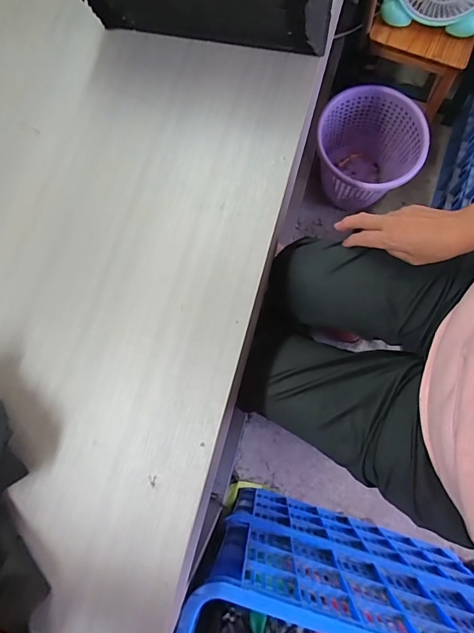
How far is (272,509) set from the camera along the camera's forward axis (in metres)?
0.985

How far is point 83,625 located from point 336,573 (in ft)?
1.466

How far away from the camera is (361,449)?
1.742 feet

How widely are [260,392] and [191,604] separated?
26.3 centimetres

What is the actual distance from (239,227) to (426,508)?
393mm

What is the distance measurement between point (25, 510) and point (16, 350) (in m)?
0.158

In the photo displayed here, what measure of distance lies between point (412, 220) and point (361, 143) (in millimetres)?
816

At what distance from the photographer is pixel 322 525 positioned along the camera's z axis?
0.976 metres

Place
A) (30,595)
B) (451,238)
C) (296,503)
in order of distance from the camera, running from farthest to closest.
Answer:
1. (296,503)
2. (451,238)
3. (30,595)

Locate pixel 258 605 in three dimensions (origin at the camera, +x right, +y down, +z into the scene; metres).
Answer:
(0.029, 0.343, 0.544)

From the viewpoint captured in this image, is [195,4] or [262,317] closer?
[195,4]

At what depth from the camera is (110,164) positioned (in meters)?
0.500

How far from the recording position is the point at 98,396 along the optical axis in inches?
18.50

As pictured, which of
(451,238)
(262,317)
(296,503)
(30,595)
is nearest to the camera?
(30,595)

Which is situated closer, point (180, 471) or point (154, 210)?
point (180, 471)

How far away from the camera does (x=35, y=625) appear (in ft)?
1.416

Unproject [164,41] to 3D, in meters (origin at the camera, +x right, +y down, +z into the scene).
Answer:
(-0.098, -0.374, 0.538)

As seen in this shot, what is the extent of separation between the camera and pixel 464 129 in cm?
113.0

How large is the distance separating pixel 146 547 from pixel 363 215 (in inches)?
17.19

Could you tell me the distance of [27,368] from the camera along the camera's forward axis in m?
0.473

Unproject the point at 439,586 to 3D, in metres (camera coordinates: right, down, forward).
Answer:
(0.371, 0.483, 0.791)

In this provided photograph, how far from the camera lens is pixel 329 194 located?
3.918 ft
